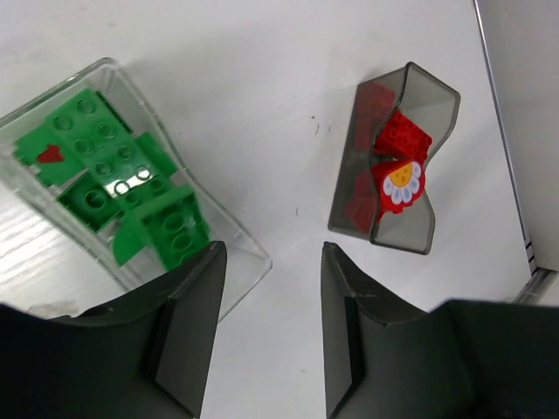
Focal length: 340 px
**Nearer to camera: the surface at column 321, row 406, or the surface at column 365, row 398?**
The surface at column 365, row 398, I think.

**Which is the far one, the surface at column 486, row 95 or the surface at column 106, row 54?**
Farther: the surface at column 486, row 95

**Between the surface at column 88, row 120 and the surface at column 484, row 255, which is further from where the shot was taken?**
I'd go with the surface at column 484, row 255.

